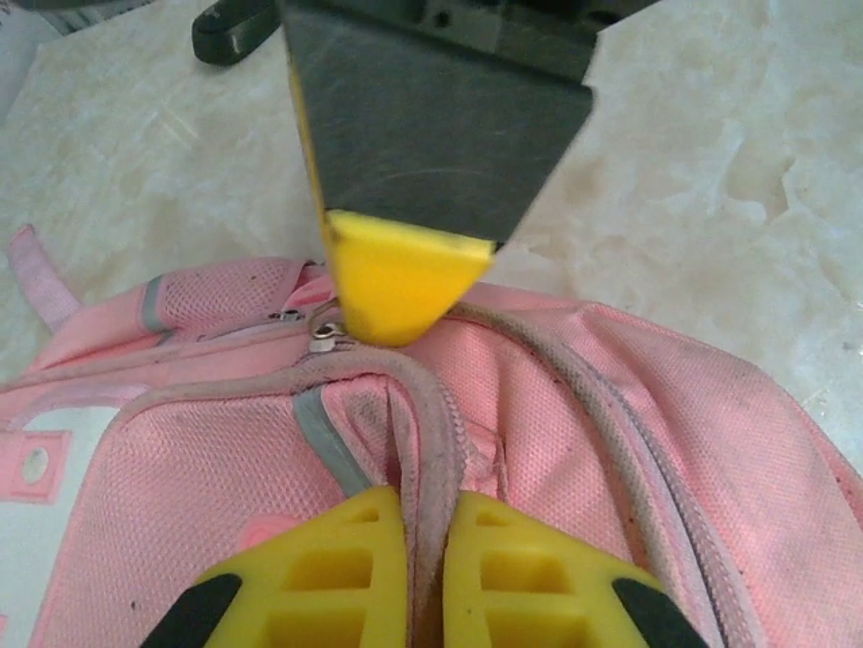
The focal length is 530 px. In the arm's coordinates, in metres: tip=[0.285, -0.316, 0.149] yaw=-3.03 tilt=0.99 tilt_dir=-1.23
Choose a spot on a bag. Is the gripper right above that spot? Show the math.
Bag: at (196, 412)
Where the gripper would land: (539, 572)
Error right in the picture ≈ -0.070 m
Error up in the picture ≈ 0.033 m
Picture right, in the arm's axes = (cos(yaw), sin(yaw)) = (cos(-3.03), sin(-3.03)) = (-0.994, -0.111)
Picture up, in the arm's axes = (-sin(yaw), cos(yaw)) = (0.111, -0.994)
Move = error right * picture right + error up * picture up = -0.070 * (-0.994, -0.111) + 0.033 * (0.111, -0.994) = (0.073, -0.025) m
Target = tip + move = (0.285, -0.316) + (0.073, -0.025) = (0.358, -0.341) m
Length of the move = sqrt(0.073^2 + (-0.025)^2) = 0.077 m
Lined up (within 0.02 m)? 0.077 >= 0.02, so no
